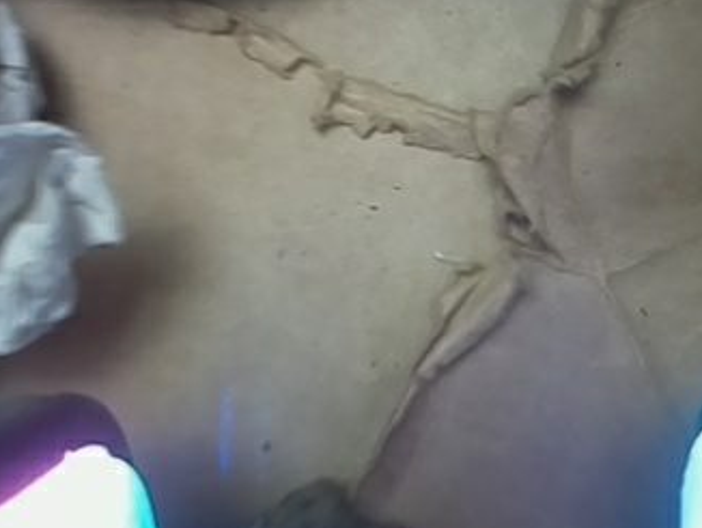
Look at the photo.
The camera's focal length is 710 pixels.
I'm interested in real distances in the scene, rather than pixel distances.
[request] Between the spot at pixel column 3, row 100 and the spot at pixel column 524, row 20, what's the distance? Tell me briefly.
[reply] Looks like 6.5 cm.
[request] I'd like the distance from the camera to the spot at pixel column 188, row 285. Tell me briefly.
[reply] Depth: 9.3 cm.
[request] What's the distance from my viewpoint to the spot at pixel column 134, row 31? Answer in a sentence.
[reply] That's 9.4 cm.
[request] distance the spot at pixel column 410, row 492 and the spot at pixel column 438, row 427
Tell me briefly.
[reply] 0.9 cm or so.
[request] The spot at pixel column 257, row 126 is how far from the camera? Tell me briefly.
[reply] Estimated at 9.2 cm.
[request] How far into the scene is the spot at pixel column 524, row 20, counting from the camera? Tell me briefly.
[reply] Maybe 8.7 cm.
